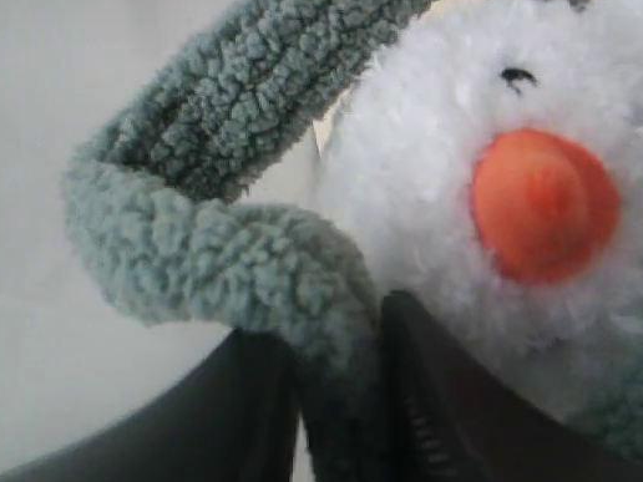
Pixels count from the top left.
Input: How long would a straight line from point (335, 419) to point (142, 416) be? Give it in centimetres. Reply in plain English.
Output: The straight-line distance between point (335, 419) and point (142, 416) is 3.6 cm.
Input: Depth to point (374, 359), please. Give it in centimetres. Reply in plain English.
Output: Point (374, 359) is at a depth of 10.5 cm.
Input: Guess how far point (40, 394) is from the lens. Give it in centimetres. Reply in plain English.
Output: Seen from the camera, point (40, 394) lies at a depth of 31.6 cm.
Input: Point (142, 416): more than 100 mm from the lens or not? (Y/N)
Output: N
